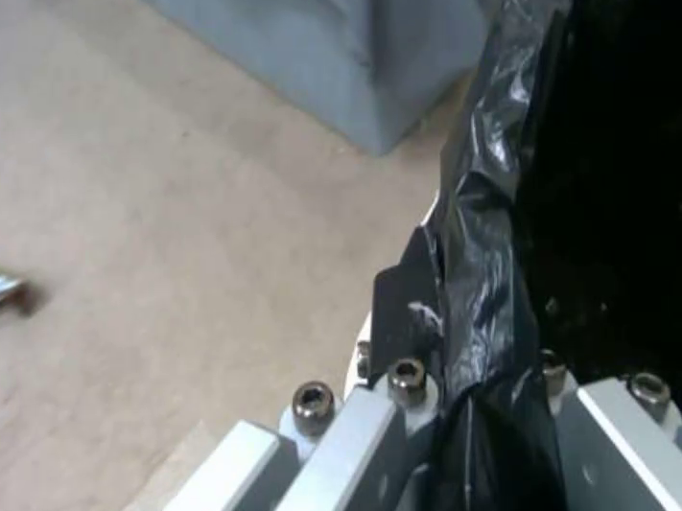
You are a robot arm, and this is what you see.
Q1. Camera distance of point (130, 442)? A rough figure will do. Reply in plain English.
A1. The photo places point (130, 442) at a depth of 495 millimeters.

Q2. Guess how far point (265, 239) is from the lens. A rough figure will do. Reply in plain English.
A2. Point (265, 239) has a depth from the camera of 609 millimeters.

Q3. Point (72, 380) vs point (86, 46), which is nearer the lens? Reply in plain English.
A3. In the depth comparison of point (72, 380) and point (86, 46), the closer one is point (72, 380).

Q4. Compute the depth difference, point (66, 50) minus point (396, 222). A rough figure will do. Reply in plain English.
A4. Relative to the camera, point (66, 50) is deeper than point (396, 222) by 340 millimeters.

